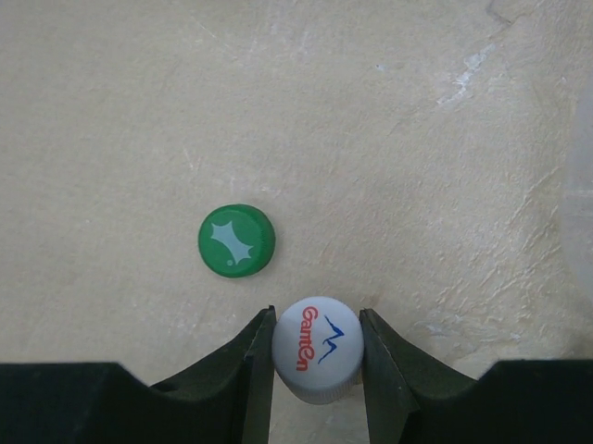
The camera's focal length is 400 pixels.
Input: Is the white cap at pixel x=318, y=348 nearer to the camera than the dark green cap at pixel x=237, y=240, or the other way round?
Options: the white cap | the dark green cap
Output: the white cap
Input: Roughly how far is the surface at x=82, y=33 from the surface at x=439, y=203 in the actual scene?
Options: 0.175 m | 0.083 m
Output: 0.175 m
Input: How far is the white cap at pixel x=318, y=348 away from the surface at x=154, y=307?
Options: 0.022 m | 0.091 m | 0.045 m
Output: 0.091 m
